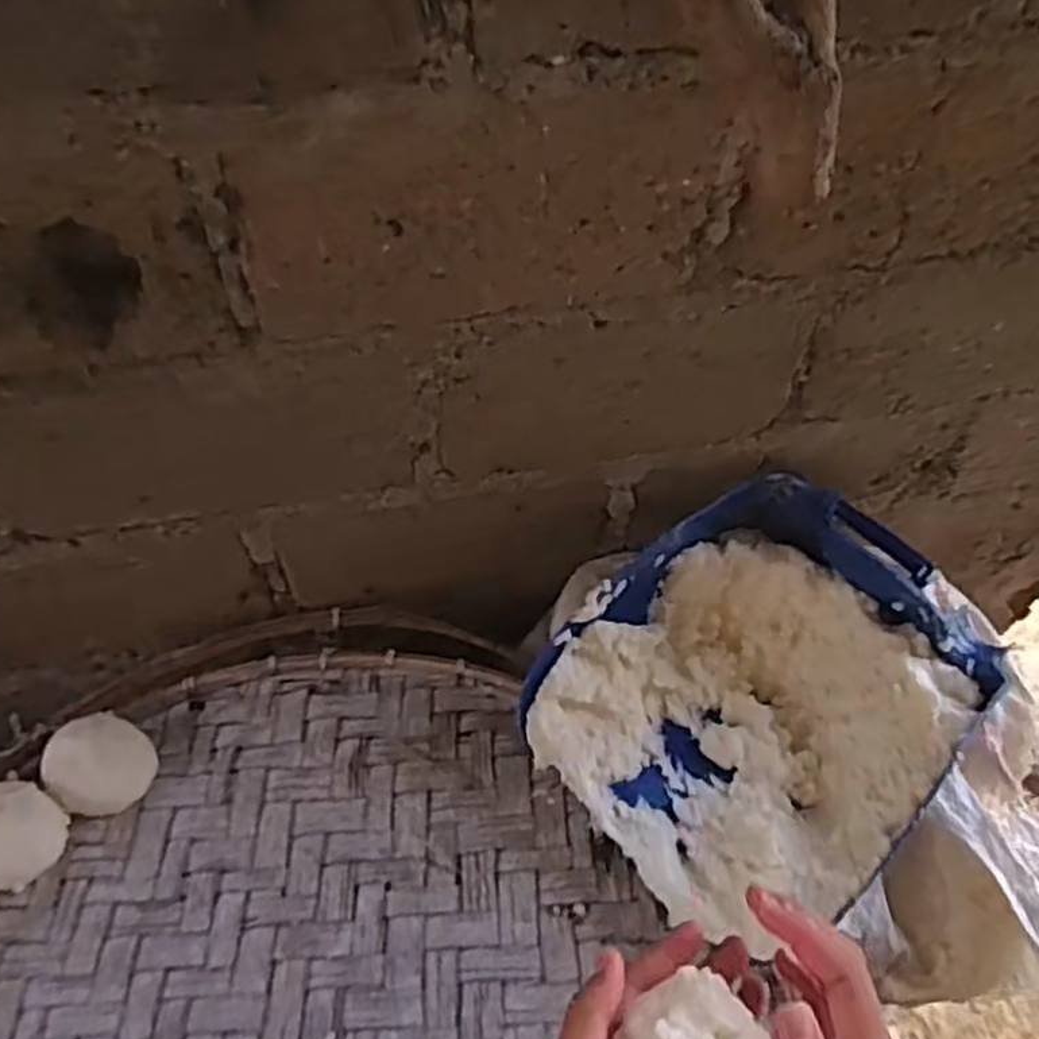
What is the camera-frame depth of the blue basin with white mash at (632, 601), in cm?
77.9
